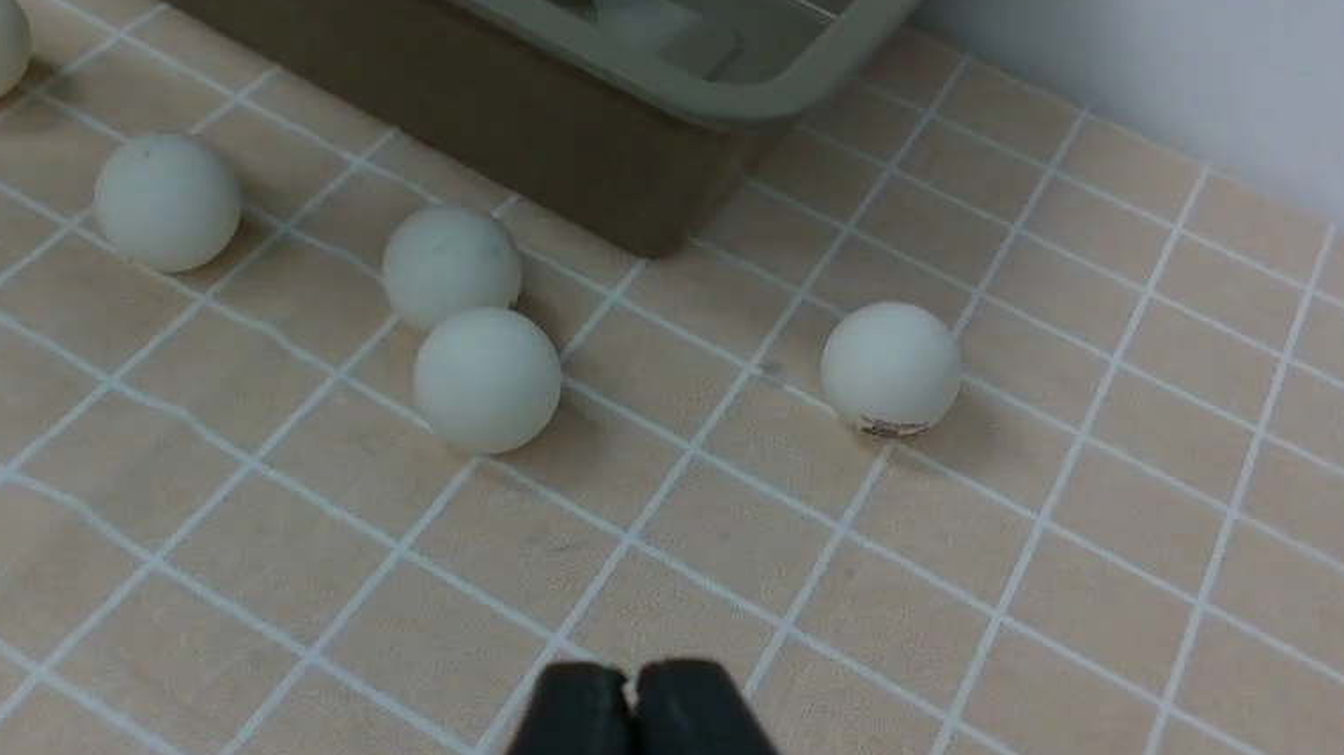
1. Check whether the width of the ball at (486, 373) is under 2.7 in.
yep
